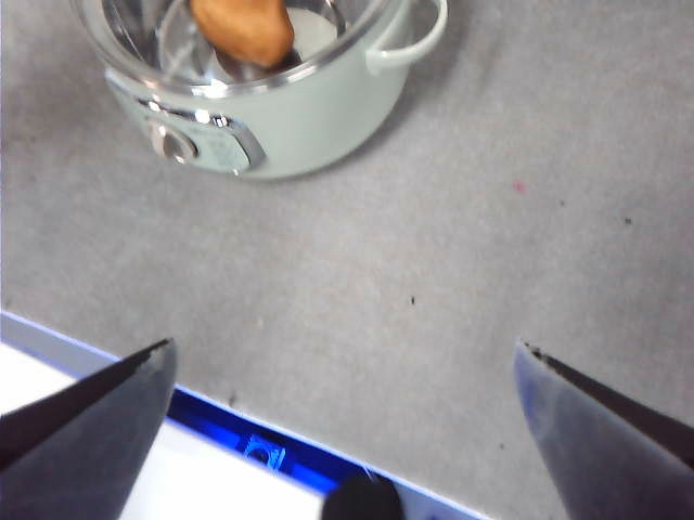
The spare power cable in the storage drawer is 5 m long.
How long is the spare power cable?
The spare power cable is 5 m long.
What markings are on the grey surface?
Small dark specks and a pinkish-red spot
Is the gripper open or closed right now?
The gripper is open.
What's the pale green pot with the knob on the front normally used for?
It's normally used for cooking food.
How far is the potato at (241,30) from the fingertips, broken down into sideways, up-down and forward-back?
8.3 cm to the left, 9.8 cm up, 28.3 cm forward.
